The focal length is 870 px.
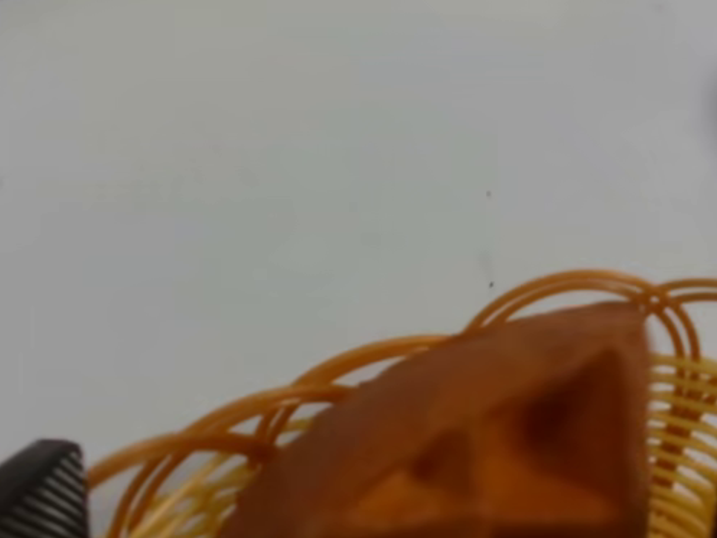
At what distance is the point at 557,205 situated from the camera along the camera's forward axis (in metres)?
0.262

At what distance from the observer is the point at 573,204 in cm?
26.2

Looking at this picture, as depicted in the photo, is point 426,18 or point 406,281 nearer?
point 406,281

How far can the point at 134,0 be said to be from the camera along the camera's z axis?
296 millimetres

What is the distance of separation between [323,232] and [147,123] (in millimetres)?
66

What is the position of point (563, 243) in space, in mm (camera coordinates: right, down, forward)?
(59, -7, 253)

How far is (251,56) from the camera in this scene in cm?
28.6

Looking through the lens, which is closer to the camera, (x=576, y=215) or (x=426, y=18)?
(x=576, y=215)

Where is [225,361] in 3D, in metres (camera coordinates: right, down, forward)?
(-0.033, 0.023, 0.221)

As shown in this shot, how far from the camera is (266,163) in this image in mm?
260

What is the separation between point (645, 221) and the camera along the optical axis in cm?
26.1

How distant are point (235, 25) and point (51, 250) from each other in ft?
0.344

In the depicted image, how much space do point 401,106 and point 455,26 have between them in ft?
0.147

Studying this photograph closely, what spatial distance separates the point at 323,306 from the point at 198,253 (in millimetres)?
38

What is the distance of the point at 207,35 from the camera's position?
290 millimetres

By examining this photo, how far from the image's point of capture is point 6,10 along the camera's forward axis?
11.33 inches

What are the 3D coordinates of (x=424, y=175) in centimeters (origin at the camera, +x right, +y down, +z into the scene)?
(2.0, -2.8, 26.4)

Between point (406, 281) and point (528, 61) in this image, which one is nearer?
point (406, 281)

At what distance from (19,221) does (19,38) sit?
2.94 inches

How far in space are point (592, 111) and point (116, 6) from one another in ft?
0.526

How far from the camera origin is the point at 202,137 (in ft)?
0.865
